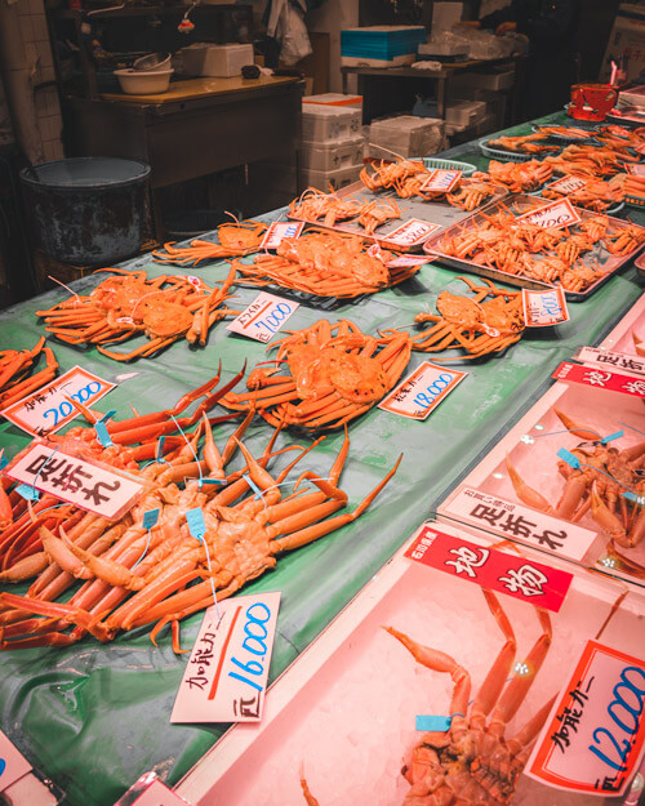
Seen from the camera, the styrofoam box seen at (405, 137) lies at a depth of 4.49 meters.
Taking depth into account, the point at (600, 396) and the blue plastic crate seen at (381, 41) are 3.80 meters apart.
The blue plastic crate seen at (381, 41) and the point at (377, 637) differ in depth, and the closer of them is the point at (377, 637).
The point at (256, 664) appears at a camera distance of 1.42 meters.
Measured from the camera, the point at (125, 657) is 1.46 meters away.
